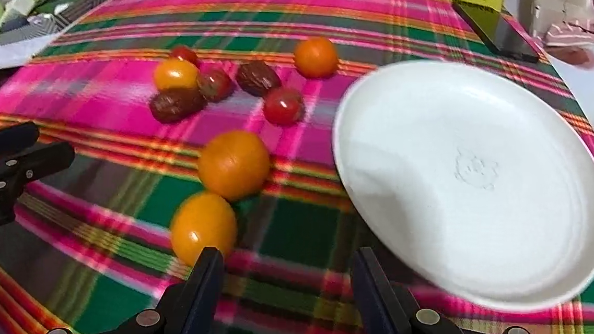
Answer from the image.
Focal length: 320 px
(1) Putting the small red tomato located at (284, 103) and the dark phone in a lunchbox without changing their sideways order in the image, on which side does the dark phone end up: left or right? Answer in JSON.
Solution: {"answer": "right"}
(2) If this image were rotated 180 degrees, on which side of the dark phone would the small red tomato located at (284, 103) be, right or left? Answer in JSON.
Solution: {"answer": "right"}
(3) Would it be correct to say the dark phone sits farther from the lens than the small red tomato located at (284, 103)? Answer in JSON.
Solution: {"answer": "yes"}
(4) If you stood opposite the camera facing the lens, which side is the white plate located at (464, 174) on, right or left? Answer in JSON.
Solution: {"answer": "left"}
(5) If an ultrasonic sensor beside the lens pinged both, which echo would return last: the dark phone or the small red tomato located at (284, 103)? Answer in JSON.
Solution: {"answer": "the dark phone"}
